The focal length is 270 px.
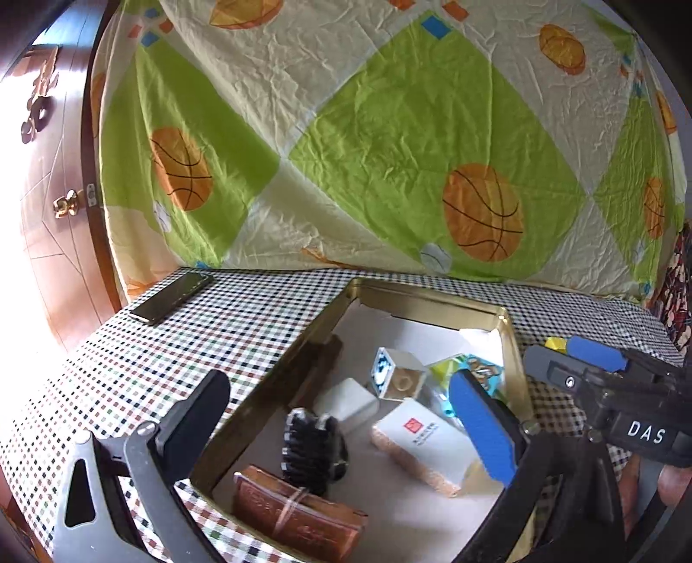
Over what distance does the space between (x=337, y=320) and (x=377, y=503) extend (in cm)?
20.4

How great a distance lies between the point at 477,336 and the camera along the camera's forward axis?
28.4cm

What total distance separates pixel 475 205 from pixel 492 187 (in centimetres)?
4.2

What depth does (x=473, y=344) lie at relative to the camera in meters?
0.278

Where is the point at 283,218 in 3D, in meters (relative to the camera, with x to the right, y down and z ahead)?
(-0.089, -0.127, 0.413)

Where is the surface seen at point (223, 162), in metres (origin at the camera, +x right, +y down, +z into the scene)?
(-0.186, -0.217, 0.361)

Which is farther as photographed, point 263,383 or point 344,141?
point 344,141

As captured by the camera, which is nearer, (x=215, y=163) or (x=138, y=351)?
(x=138, y=351)

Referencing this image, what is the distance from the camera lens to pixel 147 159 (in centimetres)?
35.0

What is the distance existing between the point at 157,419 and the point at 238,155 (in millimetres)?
383

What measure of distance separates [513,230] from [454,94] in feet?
0.765

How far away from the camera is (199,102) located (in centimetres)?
30.9

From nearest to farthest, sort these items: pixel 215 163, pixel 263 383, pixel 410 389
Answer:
pixel 263 383 < pixel 410 389 < pixel 215 163

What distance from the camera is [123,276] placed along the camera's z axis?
1.448ft

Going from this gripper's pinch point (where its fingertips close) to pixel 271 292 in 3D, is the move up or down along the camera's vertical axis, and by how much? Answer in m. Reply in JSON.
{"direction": "up", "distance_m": 0.040}

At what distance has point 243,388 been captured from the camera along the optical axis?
23.0cm

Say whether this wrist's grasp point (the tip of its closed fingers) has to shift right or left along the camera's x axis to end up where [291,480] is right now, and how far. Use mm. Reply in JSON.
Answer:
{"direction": "left", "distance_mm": 26}

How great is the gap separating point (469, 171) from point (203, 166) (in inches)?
16.68

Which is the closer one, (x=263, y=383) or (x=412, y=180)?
(x=263, y=383)

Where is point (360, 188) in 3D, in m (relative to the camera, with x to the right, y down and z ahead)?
(0.032, -0.159, 0.369)

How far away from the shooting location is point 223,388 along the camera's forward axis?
99 millimetres

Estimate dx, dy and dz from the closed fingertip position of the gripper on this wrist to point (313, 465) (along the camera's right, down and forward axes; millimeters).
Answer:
(-13, 59, -5)

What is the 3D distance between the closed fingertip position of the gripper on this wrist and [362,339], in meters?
0.158

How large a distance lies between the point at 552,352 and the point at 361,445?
14.5cm

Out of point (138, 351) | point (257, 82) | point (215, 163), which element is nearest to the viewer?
point (138, 351)

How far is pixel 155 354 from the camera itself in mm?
259

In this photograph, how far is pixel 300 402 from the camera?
19.0 centimetres
